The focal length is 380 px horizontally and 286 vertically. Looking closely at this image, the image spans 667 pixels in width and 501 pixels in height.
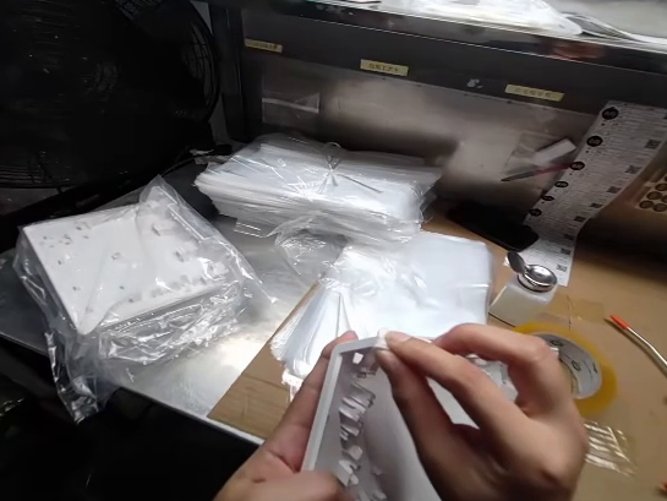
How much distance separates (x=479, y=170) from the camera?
615 millimetres

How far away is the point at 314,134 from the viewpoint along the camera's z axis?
673 mm

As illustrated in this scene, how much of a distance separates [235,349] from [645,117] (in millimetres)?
628

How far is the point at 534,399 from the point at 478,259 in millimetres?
421

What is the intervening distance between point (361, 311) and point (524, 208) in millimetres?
372

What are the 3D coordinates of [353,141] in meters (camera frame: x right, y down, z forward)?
(0.034, -0.263, 0.665)

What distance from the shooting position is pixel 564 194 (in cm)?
56.7

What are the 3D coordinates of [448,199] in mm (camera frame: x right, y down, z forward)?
(206, -120, 659)

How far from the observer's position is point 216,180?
57.3 centimetres

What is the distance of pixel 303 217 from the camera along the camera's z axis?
581mm

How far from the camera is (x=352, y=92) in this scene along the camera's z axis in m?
0.825

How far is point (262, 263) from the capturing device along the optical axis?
56.6 cm

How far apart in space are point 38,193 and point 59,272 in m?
0.817

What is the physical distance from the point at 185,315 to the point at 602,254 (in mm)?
597

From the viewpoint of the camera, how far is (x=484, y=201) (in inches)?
24.77

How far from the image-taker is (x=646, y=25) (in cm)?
34.6

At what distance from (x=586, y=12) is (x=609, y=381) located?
1.793 ft

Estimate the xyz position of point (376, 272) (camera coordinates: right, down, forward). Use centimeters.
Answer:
(6.0, 3.5, 53.2)
